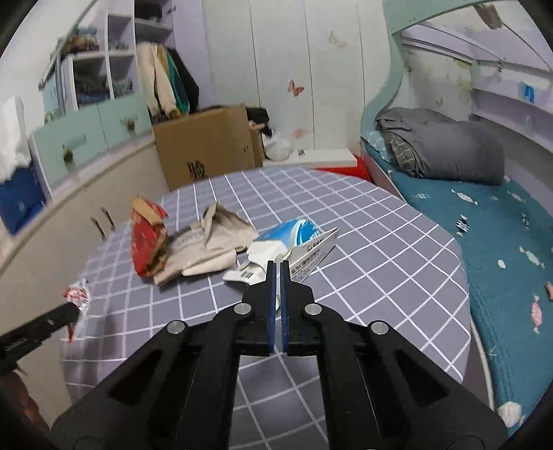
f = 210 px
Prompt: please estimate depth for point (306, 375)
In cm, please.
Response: ~12.9 cm

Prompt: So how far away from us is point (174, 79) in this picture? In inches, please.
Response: ~39.9 in

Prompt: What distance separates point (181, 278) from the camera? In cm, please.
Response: ~23.2 cm

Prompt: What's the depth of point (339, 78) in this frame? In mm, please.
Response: ~1283 mm

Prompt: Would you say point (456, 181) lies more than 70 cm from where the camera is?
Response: Yes

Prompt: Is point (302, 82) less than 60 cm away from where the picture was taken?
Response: No

